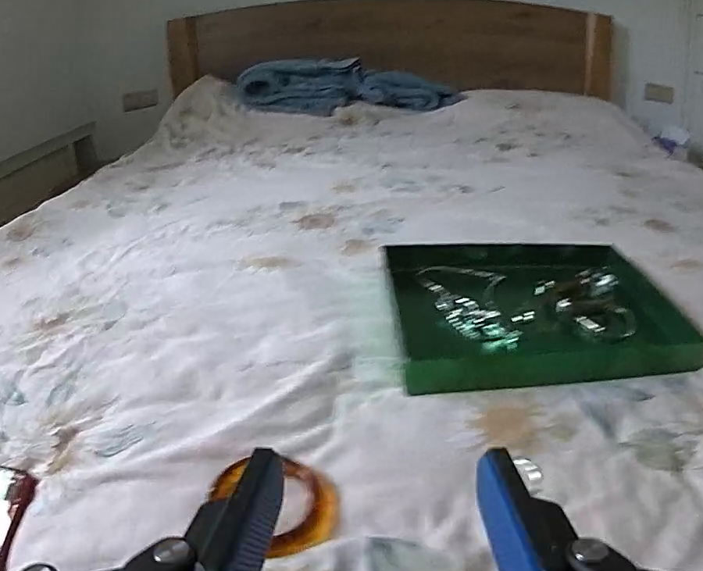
sensor-to-spot at <648, 53> distance (feet): 6
the spot at <468, 143> distance from lens (feet): 4
deeper object, the spot at <472, 83> vs the spot at <226, 269>: spot at <472, 83>
the spot at <203, 405> or the spot at <538, 101> in front: spot at <203, 405>
distance the spot at <472, 83> to the spot at <538, 101> (feet): 1
